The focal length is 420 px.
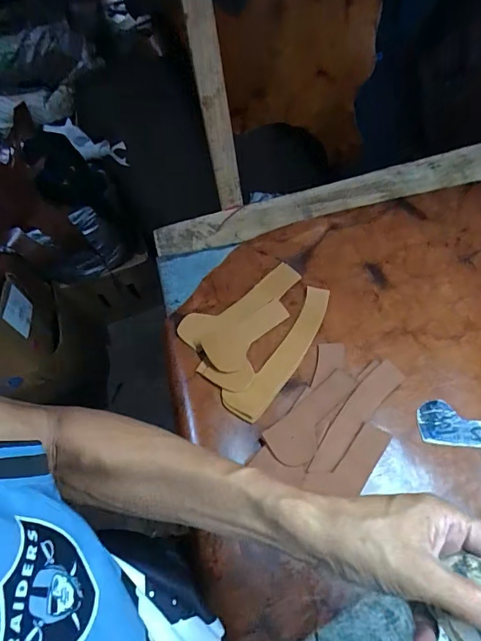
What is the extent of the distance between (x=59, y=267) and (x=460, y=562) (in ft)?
4.684

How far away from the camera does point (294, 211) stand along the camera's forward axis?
0.709m

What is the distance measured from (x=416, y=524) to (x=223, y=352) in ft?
1.101

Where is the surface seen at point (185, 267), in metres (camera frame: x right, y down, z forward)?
(-0.085, -0.082, 0.645)

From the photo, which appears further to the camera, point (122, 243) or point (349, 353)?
point (122, 243)

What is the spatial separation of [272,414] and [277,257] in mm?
251

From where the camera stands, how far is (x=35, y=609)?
0.208 meters

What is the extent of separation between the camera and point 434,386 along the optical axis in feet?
1.692

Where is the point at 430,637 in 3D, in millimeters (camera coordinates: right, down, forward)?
(114, 191, 253)

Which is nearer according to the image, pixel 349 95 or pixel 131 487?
pixel 131 487

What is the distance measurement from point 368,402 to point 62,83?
1.355 meters

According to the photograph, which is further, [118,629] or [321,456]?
[321,456]

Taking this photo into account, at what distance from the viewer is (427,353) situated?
543mm

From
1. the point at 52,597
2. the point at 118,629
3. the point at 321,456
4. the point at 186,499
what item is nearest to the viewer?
the point at 52,597

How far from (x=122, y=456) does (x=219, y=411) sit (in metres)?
0.214

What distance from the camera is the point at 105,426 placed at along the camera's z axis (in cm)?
33.4

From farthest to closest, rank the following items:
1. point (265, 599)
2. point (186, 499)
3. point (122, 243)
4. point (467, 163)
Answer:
point (122, 243)
point (467, 163)
point (265, 599)
point (186, 499)

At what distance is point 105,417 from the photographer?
343mm

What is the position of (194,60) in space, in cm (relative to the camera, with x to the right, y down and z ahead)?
(-6.5, -36.7, 59.4)

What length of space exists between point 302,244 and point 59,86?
1.113 metres

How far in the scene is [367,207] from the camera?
26.71 inches

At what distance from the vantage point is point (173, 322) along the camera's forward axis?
23.32 inches

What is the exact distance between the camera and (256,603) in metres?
0.412
